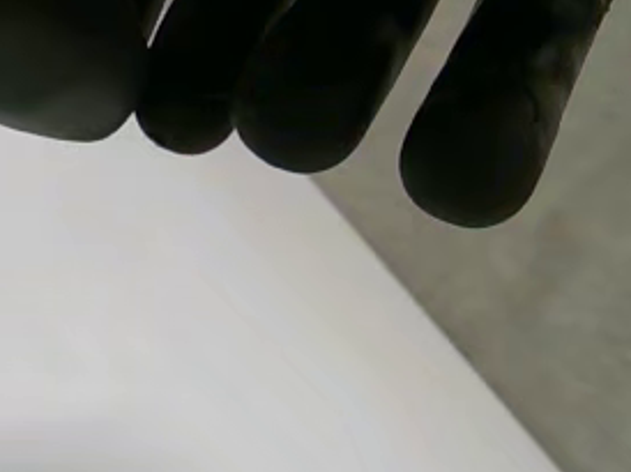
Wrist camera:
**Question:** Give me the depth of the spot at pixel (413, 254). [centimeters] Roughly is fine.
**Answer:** 72 cm

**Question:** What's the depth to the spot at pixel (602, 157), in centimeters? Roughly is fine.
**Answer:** 65 cm

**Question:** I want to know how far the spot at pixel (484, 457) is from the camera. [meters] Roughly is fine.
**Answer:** 0.58 m

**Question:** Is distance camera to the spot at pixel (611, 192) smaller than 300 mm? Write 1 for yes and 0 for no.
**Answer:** 0

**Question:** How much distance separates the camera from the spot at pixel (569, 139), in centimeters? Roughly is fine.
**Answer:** 67 cm

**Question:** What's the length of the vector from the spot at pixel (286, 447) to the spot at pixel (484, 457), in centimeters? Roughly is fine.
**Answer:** 19 cm

